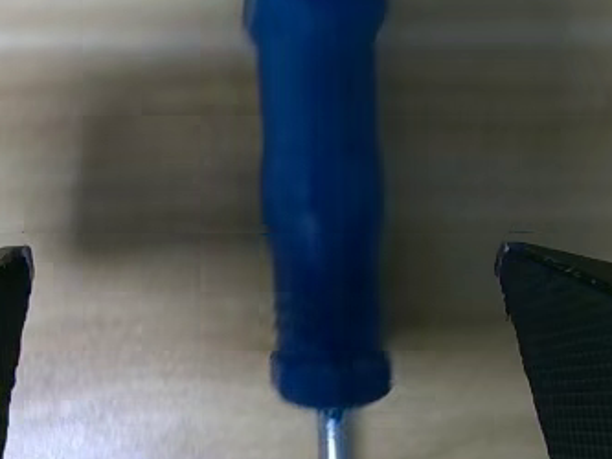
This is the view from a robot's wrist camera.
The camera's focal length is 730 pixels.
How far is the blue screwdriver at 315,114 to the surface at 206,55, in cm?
2.6
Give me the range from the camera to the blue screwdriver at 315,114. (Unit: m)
0.109
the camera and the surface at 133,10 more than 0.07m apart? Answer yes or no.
Yes.
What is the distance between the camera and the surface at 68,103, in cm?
12.0
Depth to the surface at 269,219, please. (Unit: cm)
11.3
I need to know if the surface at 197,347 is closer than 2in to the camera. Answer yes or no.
No.
